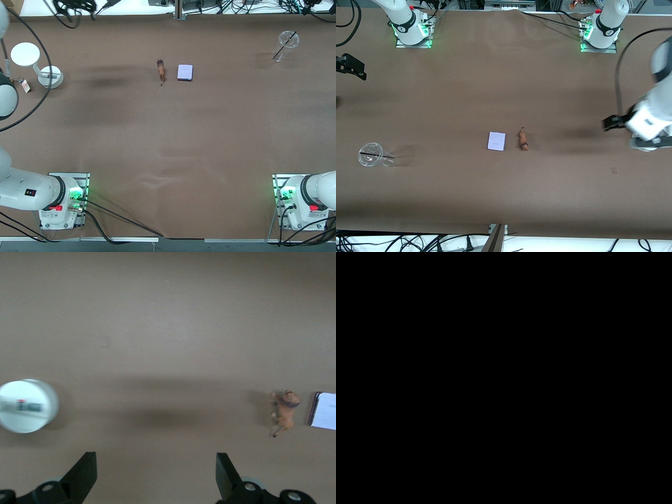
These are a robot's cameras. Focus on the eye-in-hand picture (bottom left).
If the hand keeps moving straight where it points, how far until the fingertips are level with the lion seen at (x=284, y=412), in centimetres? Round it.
28 cm

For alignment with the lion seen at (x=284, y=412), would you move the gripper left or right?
Right

